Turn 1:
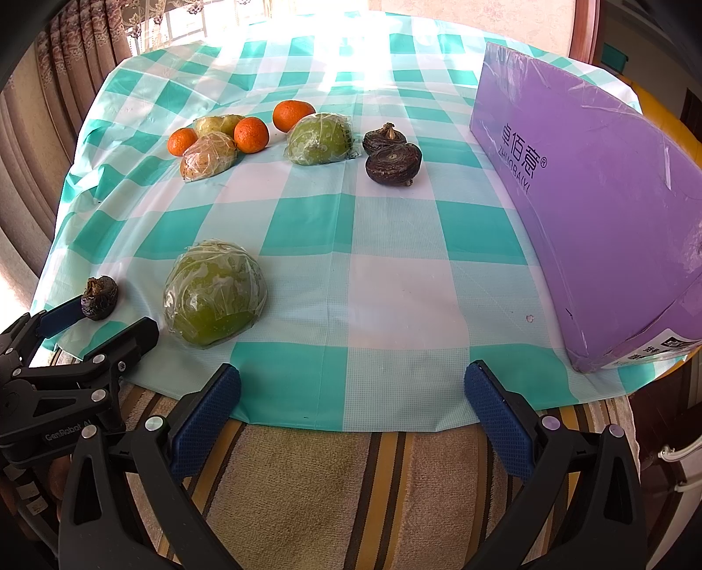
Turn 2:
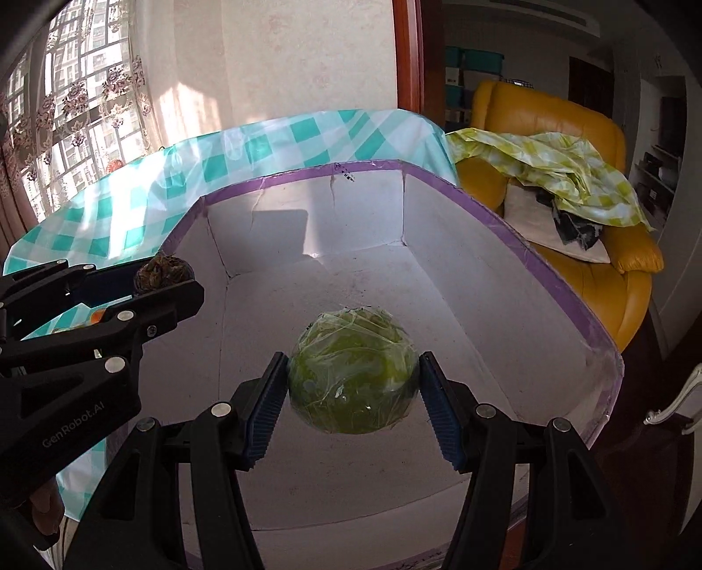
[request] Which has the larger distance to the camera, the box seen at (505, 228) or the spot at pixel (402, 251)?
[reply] The spot at pixel (402, 251).
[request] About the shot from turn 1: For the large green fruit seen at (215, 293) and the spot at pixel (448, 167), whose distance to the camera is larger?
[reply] The spot at pixel (448, 167).
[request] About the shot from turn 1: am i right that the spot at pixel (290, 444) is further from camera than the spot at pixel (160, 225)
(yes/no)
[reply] No.
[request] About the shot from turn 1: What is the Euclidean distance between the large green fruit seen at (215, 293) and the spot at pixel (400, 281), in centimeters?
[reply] 9.3 centimeters.
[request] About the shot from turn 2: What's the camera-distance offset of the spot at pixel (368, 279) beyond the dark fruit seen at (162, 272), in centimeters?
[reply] 20.5 centimeters.
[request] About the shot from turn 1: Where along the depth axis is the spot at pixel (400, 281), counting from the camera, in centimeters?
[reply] 14.2 centimeters.
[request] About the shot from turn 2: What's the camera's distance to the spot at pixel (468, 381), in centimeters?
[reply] 20.7 centimeters.
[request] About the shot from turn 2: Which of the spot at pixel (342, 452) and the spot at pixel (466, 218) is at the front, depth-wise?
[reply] The spot at pixel (342, 452).
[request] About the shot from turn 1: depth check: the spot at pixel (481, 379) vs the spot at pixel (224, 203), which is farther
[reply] The spot at pixel (224, 203).
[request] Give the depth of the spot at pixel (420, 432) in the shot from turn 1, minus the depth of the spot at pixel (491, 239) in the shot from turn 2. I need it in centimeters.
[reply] -9.5 centimeters.
